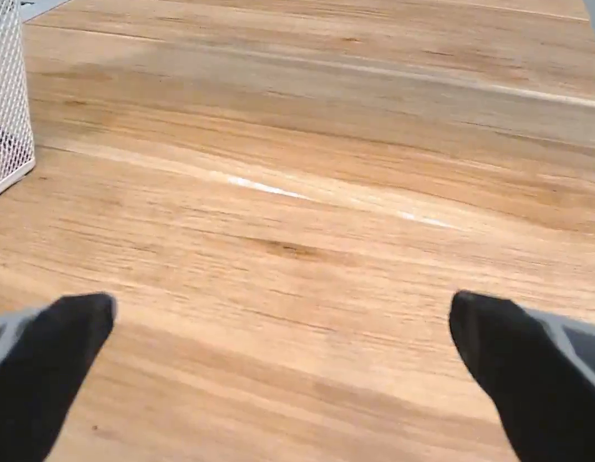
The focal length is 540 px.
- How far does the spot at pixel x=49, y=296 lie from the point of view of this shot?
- 8.6 in.
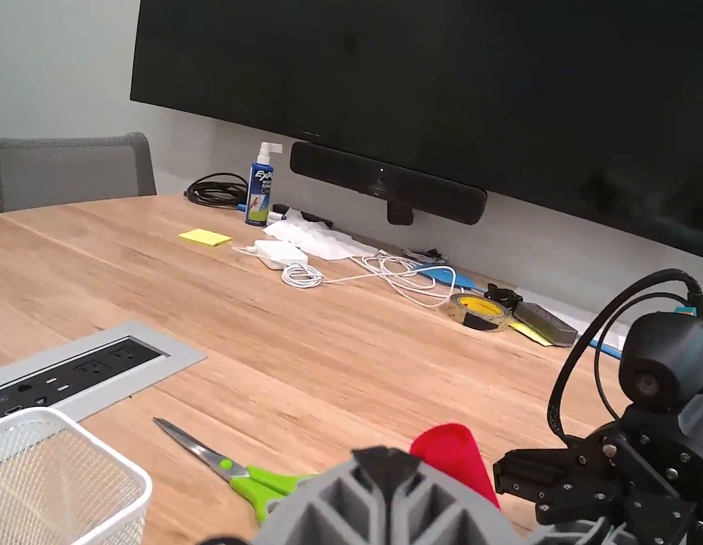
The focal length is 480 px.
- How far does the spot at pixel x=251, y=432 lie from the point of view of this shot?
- 16.9 in.
